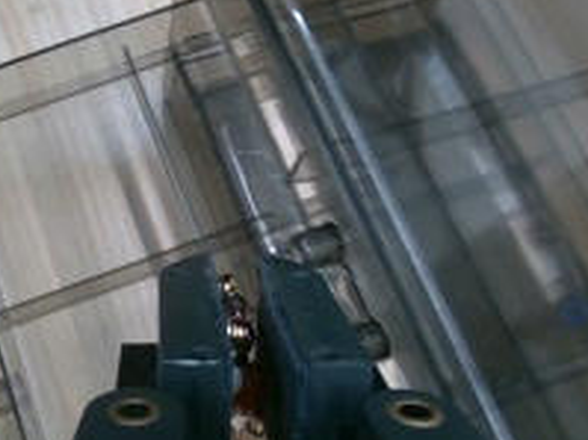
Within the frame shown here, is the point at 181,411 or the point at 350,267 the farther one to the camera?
the point at 350,267

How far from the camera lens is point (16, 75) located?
25.1cm

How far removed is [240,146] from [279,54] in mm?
46

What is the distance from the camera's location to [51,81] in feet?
0.832

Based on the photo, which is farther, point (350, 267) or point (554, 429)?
point (554, 429)

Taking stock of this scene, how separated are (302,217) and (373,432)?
0.350ft

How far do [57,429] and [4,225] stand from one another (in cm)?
7.9

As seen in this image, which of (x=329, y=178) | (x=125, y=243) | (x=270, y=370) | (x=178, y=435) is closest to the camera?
(x=178, y=435)

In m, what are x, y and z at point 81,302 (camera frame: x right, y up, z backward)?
(-0.077, -0.030, -0.223)

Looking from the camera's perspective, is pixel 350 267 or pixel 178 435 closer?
pixel 178 435

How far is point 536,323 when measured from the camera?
0.833 feet

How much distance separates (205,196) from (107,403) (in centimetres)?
18.0

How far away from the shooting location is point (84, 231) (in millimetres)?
234

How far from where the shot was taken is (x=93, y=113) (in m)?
0.254

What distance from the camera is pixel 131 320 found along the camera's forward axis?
0.737 feet

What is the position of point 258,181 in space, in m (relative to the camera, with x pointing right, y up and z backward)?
(-0.011, 0.011, -0.196)

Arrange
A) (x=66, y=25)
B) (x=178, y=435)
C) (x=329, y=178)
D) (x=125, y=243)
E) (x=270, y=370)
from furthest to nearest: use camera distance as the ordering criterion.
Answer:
(x=66, y=25) → (x=125, y=243) → (x=329, y=178) → (x=270, y=370) → (x=178, y=435)

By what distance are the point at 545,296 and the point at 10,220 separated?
0.665ft

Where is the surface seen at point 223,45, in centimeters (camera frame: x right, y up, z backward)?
(-2.1, 5.1, -19.1)

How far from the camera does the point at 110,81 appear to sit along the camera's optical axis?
0.261m

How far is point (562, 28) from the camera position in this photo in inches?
9.65

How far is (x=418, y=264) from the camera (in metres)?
0.142
